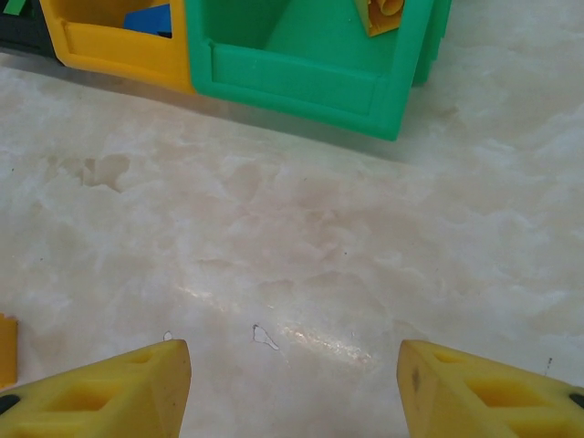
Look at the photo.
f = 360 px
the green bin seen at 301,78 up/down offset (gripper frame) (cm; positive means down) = -6
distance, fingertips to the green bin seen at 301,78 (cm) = 14
